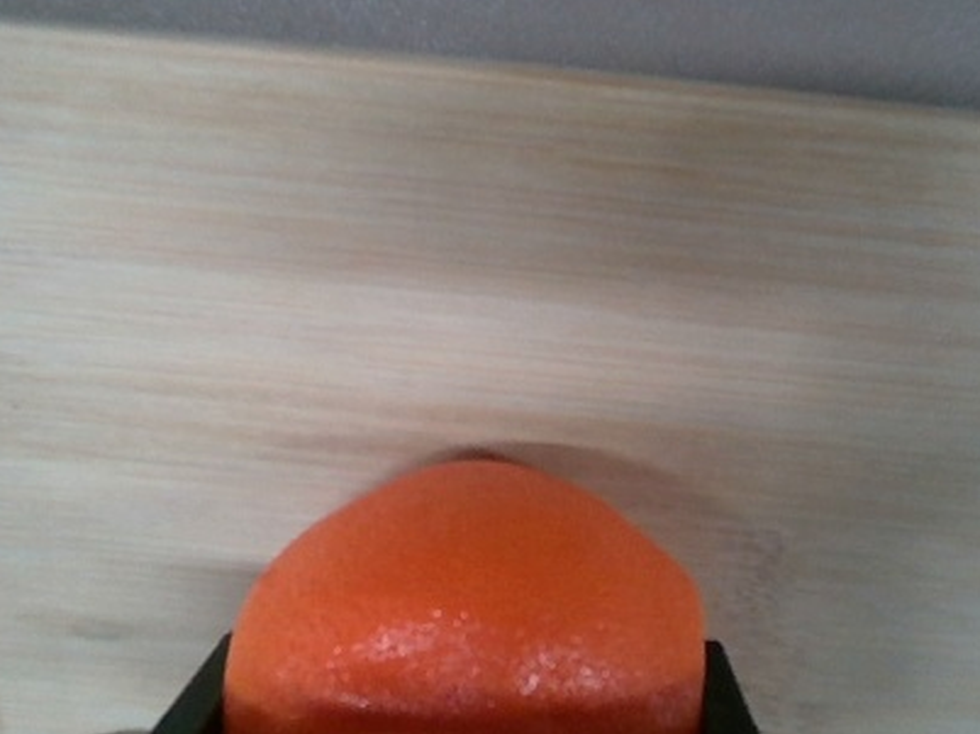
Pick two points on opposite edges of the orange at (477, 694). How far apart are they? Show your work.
Actual size ≈ 6.5 cm
Opposite edges: (225, 694), (700, 694)
Apparent size = 700 − 225 = 475 px
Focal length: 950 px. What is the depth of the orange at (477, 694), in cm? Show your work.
Depth = focal length × actual size ÷ apparent size = 950 × 6.5 ÷ 475 = 13.0 cm
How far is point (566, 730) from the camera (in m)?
0.119
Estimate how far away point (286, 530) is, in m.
0.169
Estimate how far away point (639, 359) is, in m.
0.158
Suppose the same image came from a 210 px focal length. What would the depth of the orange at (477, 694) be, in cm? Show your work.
Depth = focal length × actual size ÷ apparent size = 210 × 6.5 ÷ 475 = 2.9 cm
